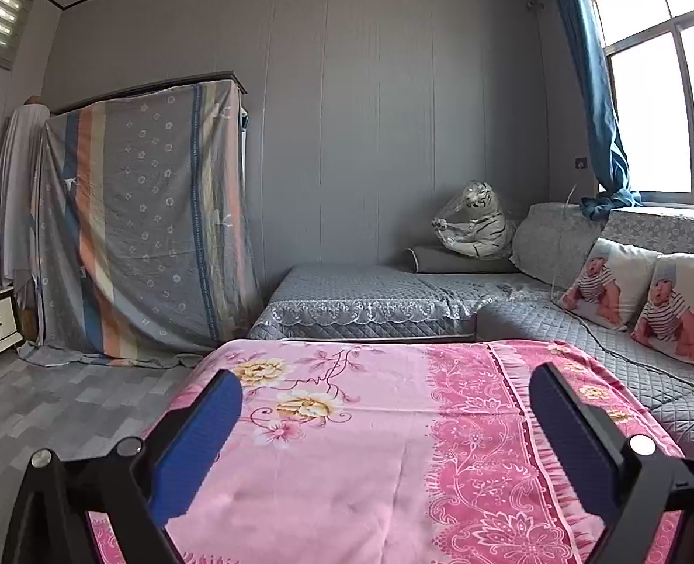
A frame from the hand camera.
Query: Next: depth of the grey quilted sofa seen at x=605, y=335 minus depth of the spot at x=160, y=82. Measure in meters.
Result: around -0.71 m
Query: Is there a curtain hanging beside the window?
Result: Yes, there is.
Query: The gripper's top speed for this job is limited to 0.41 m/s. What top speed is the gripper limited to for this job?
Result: 0.41 m/s
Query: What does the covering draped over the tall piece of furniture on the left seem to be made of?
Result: It seems to be made of fabric.
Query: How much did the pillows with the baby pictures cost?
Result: Can't tell from the photo.
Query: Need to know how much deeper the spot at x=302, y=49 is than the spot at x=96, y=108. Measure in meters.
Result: around 0.51 m
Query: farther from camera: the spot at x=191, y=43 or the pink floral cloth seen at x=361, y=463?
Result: the spot at x=191, y=43
